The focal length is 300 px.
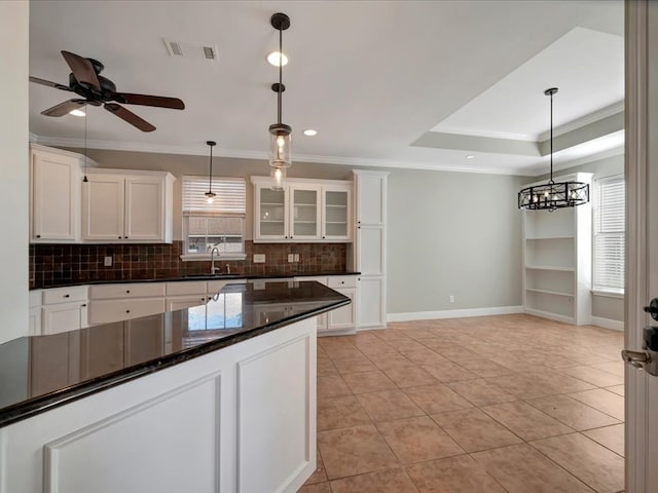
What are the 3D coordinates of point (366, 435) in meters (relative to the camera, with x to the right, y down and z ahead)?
(0.26, 1.32, 2.05)

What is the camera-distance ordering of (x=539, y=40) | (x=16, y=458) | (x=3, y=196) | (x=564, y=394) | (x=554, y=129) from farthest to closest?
1. (x=554, y=129)
2. (x=564, y=394)
3. (x=539, y=40)
4. (x=3, y=196)
5. (x=16, y=458)

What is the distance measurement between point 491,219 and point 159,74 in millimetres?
5559

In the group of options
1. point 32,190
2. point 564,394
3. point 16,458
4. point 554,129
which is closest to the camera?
point 16,458

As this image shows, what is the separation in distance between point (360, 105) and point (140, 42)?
6.27 ft

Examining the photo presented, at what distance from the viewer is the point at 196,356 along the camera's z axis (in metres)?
1.00

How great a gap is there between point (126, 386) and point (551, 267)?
6.25 metres

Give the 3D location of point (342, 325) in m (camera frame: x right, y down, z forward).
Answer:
(0.20, 1.16, 4.36)

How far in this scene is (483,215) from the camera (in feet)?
18.2

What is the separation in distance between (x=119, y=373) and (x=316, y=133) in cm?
351

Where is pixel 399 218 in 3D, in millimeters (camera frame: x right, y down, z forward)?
(1230, -494, 5164)

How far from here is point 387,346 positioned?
3881mm

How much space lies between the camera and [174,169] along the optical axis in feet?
14.1

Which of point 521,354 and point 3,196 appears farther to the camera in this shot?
point 521,354

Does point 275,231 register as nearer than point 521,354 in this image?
No

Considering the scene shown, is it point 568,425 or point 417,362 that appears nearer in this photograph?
point 568,425

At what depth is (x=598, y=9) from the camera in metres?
1.86

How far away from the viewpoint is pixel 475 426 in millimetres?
2156

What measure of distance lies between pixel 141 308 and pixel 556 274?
259 inches

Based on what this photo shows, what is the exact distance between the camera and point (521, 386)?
2.77 metres

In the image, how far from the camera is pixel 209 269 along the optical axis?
173 inches

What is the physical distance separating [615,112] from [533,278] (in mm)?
3023

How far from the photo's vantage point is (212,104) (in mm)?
3016
